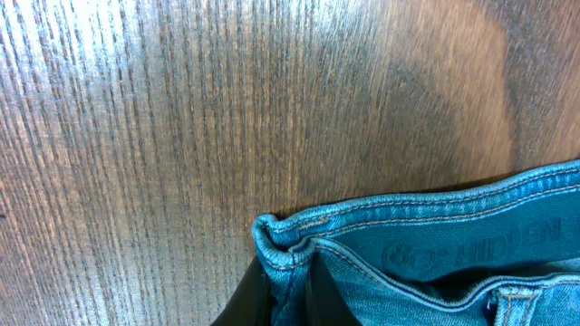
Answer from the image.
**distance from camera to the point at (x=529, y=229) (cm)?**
10.6

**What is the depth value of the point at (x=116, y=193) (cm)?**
8.8

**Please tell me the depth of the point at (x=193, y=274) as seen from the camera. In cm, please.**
10.1

